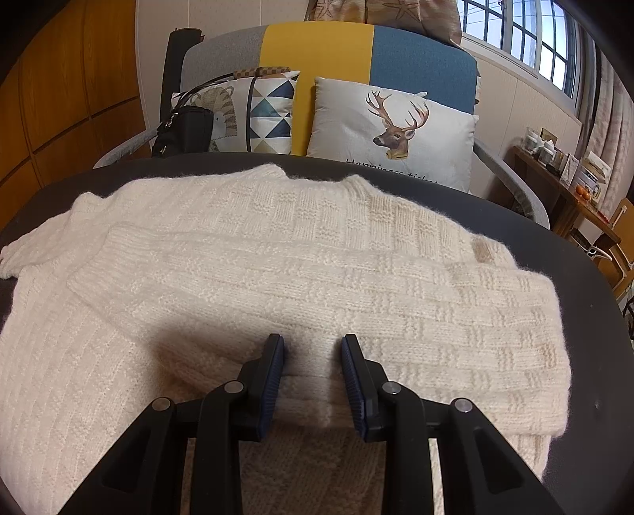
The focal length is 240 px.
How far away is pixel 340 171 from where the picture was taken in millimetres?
297

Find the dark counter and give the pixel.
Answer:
(594, 301)

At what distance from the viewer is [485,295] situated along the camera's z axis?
5.79 inches

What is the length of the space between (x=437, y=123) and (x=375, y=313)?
30.17 inches

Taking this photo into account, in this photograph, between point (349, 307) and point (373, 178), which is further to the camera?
point (373, 178)

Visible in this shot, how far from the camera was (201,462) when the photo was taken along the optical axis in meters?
0.047

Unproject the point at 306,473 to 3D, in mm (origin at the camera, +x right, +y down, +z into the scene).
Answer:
(-3, 91, 89)

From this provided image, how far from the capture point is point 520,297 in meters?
0.140

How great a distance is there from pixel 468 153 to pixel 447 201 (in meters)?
0.600

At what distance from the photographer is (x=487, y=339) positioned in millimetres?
126

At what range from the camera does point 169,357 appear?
0.119m

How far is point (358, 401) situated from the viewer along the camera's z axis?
0.080m

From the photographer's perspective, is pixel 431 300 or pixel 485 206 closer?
pixel 431 300

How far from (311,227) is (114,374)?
0.185 metres

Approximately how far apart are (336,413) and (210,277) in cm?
11.6

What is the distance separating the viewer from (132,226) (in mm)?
198

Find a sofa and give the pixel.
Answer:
[420, 60]

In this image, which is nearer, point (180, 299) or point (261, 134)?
point (180, 299)

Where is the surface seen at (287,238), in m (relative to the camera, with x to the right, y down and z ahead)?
(-0.020, -0.033, 0.196)
